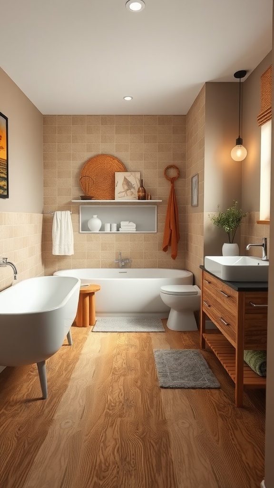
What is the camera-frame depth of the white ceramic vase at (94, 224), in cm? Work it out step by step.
Opposite edges: (94, 215), (94, 232)
True size across the view ≈ 24.3 cm
Size in the image = 232 - 215 = 17 px
Focal length ≈ 380 px
Depth = focal length · true size / size in the image = 380 · 24.3 / 17 = 543.2 cm
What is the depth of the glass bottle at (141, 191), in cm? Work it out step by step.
Opposite edges: (141, 179), (141, 200)
True size across the view ≈ 29.3 cm
Size in the image = 200 - 179 = 21 px
Depth = focal length · true size / size in the image = 380 · 29.3 / 21 = 530.2 cm
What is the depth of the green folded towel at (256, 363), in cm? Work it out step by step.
Opposite edges: (261, 350), (261, 376)
True size across the view ≈ 18.0 cm
Size in the image = 376 - 350 = 26 px
Depth = focal length · true size / size in the image = 380 · 18.0 / 26 = 263.1 cm
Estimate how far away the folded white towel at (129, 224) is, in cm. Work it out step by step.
Opposite edges: (120, 224), (135, 224)
True size across the view ≈ 21.5 cm
Size in the image = 135 - 120 = 15 px
Depth = focal length · true size / size in the image = 380 · 21.5 / 15 = 544.7 cm
